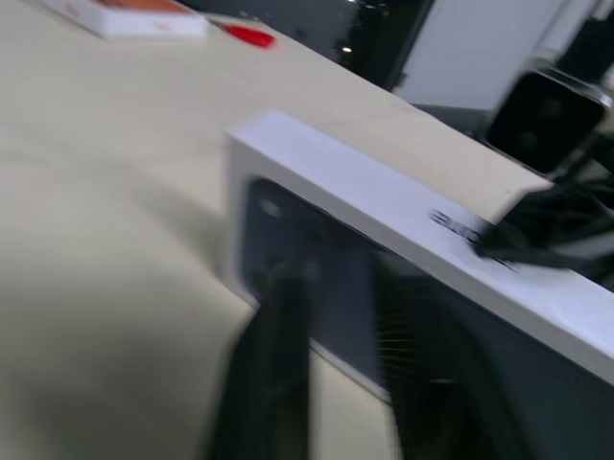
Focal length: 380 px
Give me the range from the camera to the spot at <535, 222>.
125 millimetres

What's the camera's distance to the spot at <441, 323>?
71 millimetres

Judging by depth only, is the spot at <610, 144> nearer to the viewer than the spot at <522, 152>?
Yes

Which of the spot at <320, 152> and the spot at <582, 154> is at the greater distance from the camera?
The spot at <582, 154>

What's the spatial distance between the spot at <582, 154> and the spot at <441, 323>?
155 millimetres

Is the spot at <588, 142> more distant from the camera than 420 millimetres?
No

Distance, the spot at <610, 144> to the spot at <320, 152>?
129 millimetres

